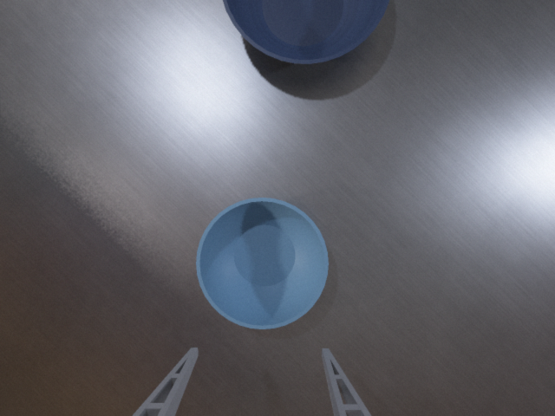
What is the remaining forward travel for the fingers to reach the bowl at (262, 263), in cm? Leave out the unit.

10.3

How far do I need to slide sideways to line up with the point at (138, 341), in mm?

left 122

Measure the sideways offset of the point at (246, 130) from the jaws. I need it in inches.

left 0.8

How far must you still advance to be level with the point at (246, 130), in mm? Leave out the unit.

123

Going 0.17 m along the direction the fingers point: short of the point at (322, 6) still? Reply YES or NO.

NO

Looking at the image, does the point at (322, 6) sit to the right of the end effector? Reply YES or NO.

YES

